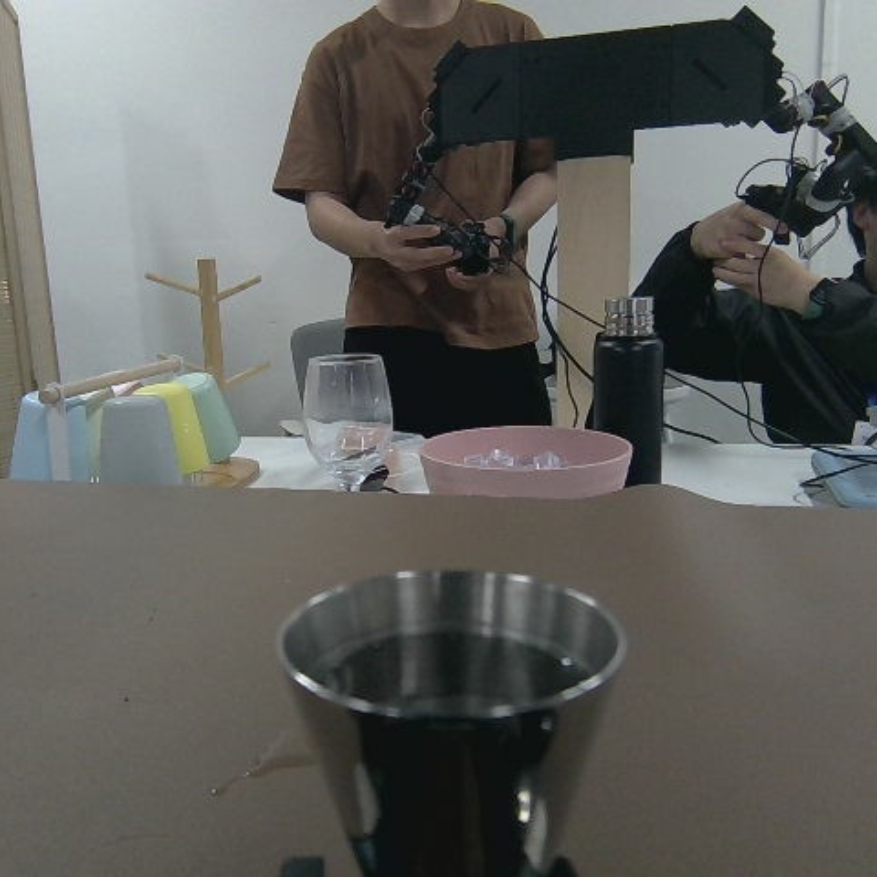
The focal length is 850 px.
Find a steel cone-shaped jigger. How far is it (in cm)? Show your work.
Position in the image: (450, 689)
Opposite edges: (304, 724), (594, 724)
Apparent size = 594 - 304 = 290 px
Actual size ≈ 4.6 cm
Depth = focal length · actual size / apparent size = 850 · 4.6 / 290 = 13.5 cm
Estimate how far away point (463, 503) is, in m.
0.594
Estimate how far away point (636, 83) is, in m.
1.074
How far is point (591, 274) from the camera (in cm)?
112.8
